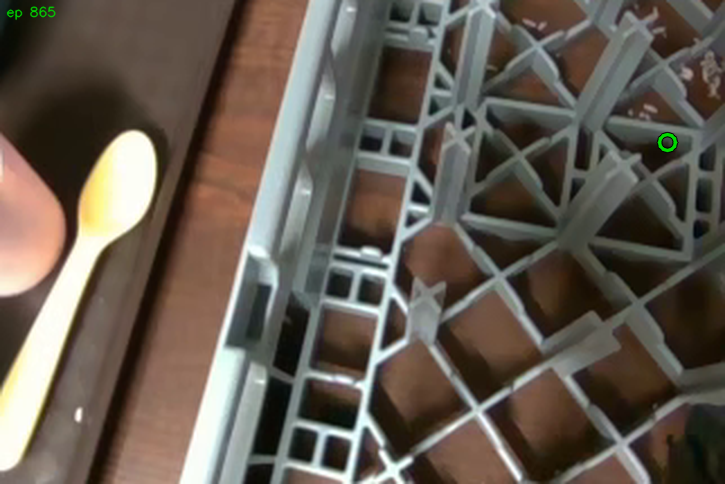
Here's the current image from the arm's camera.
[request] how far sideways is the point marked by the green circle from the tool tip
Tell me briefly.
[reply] About 15.6 centimetres to the right, I think.
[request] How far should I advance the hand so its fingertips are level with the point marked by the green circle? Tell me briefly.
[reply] Close to 22.4 centimetres.
